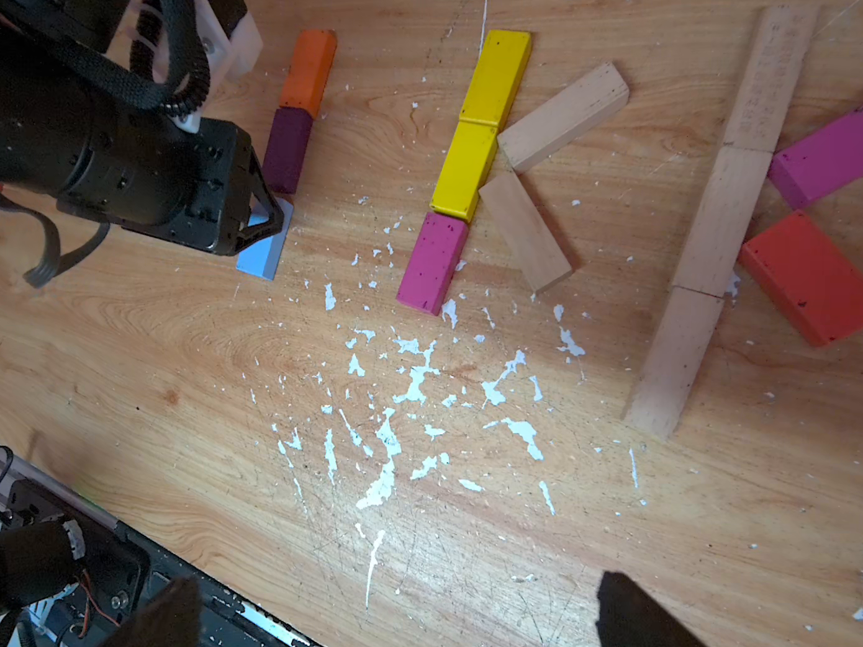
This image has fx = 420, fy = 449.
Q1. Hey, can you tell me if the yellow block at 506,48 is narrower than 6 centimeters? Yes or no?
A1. yes

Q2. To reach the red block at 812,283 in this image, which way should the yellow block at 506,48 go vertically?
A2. down

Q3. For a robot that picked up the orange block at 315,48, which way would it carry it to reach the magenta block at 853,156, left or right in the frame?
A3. right

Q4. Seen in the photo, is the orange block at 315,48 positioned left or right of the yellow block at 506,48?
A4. left

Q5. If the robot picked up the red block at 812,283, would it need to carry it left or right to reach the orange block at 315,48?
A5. left

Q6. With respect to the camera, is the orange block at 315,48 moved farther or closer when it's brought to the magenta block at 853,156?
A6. closer

